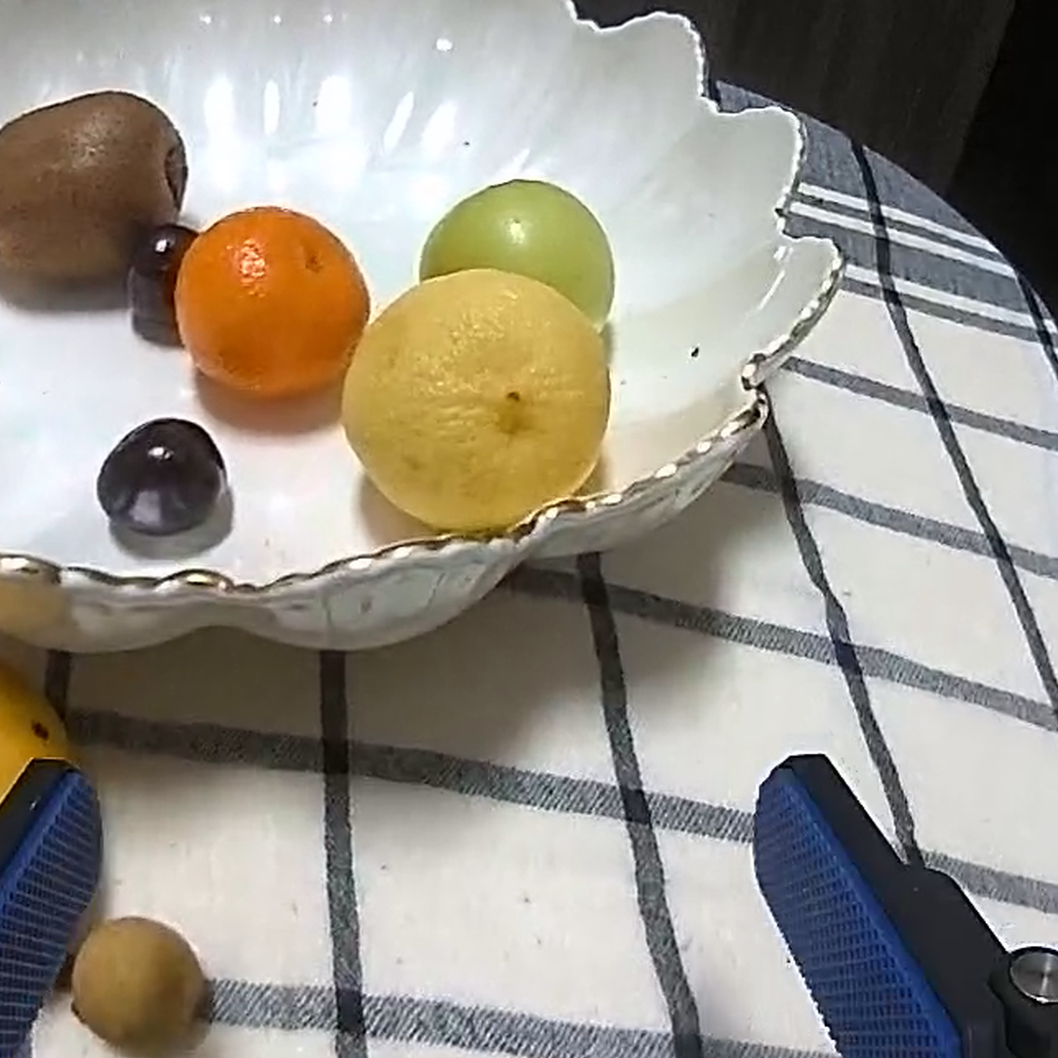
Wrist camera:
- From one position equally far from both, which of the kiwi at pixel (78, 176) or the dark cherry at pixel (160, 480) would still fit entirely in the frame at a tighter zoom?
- the dark cherry
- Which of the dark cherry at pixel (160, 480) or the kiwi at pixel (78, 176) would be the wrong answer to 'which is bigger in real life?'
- the dark cherry
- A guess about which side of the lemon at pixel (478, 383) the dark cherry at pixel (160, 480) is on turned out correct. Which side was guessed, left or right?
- left
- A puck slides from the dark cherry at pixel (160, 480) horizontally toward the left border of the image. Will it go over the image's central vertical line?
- no
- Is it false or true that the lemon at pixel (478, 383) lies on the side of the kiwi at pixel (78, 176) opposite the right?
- false
